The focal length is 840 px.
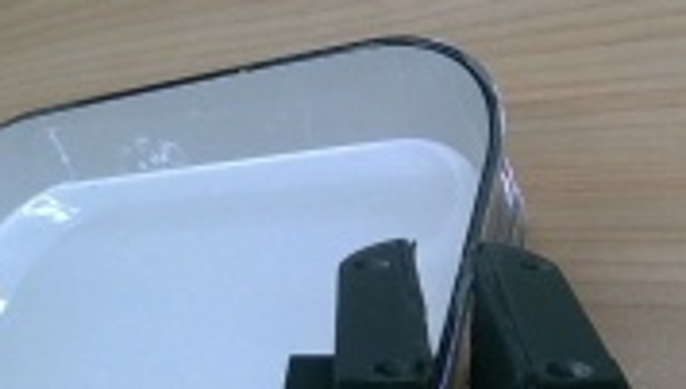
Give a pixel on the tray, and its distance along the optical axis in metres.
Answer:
(136,321), 0.182 metres

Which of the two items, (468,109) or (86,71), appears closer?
(468,109)

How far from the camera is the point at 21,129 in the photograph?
205 mm

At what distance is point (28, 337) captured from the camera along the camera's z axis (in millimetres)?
194

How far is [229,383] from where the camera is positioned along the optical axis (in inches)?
6.33

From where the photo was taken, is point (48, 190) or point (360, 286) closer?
point (360, 286)

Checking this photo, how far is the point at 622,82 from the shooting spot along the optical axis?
6.79 inches

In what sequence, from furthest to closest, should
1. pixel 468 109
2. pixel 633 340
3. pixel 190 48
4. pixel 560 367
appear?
pixel 190 48 > pixel 468 109 > pixel 633 340 > pixel 560 367

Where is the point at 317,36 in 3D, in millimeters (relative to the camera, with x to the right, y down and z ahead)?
(-6, -41, 226)

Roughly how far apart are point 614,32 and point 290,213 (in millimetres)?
80

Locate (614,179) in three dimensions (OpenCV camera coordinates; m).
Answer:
(0.052, -0.003, 0.158)

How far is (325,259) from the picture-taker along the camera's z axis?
169mm

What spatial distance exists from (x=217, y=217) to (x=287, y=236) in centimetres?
2.1

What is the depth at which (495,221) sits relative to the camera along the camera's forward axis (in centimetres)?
11.2

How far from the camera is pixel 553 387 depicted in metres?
0.071

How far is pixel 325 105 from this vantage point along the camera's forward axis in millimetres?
178

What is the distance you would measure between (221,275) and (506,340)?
108 millimetres

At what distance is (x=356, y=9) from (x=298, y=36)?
0.017 meters
